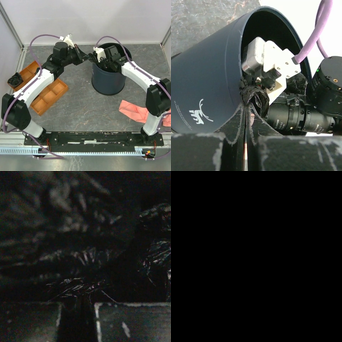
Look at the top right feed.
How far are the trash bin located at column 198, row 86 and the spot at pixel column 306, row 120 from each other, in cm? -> Approximately 15.9 cm.
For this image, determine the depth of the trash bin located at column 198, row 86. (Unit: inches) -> About 8.5 in.
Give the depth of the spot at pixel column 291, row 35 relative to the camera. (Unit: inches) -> I'd estimate 11.9 in.
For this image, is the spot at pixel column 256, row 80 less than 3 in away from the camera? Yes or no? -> No.
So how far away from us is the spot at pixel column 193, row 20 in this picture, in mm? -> Its depth is about 427 mm.
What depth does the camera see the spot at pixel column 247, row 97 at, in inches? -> 5.3 in.
